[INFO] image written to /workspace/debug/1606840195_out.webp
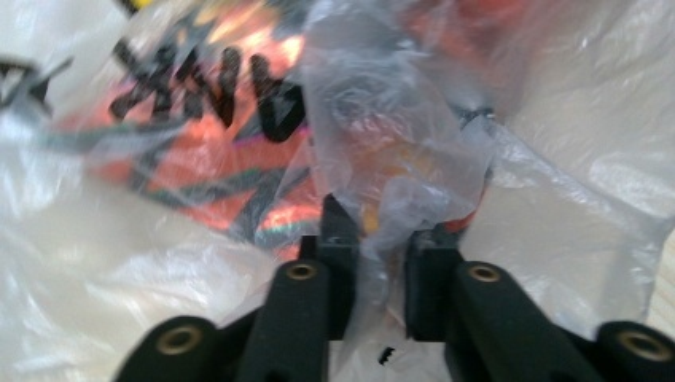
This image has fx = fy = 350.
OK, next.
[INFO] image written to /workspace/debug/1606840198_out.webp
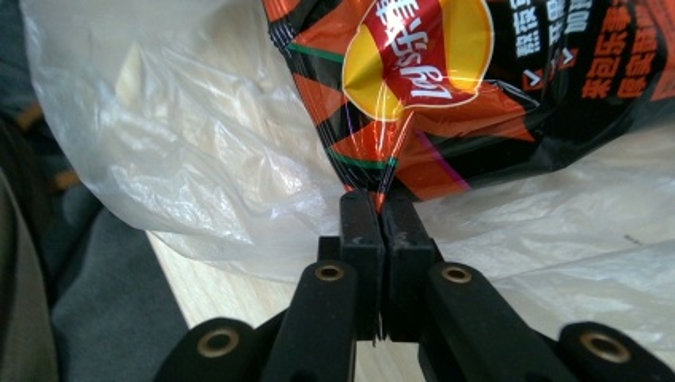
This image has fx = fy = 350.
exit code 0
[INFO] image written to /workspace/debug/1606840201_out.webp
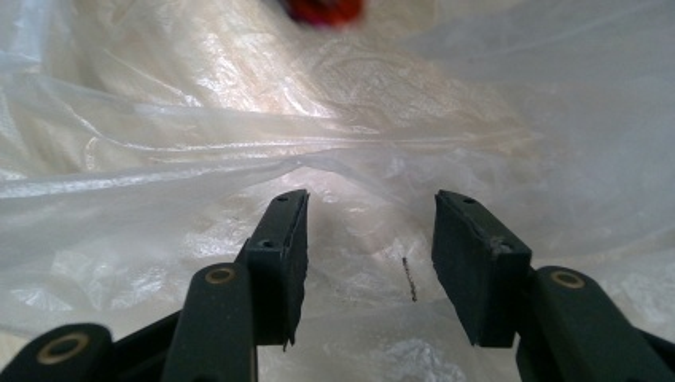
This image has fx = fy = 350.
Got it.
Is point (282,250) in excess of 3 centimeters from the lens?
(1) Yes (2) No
(1) Yes
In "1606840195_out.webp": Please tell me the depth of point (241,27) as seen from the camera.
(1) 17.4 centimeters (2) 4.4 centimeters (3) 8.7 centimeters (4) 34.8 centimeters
(1) 17.4 centimeters
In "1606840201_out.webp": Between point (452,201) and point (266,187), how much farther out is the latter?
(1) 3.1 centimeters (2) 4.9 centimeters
(2) 4.9 centimeters
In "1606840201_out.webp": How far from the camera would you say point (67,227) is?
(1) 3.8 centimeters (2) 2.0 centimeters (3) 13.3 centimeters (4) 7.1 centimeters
(3) 13.3 centimeters
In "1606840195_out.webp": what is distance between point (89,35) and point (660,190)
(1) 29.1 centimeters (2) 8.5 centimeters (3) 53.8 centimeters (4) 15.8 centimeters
(1) 29.1 centimeters
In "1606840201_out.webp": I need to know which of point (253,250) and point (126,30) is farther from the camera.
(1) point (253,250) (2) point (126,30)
(2) point (126,30)
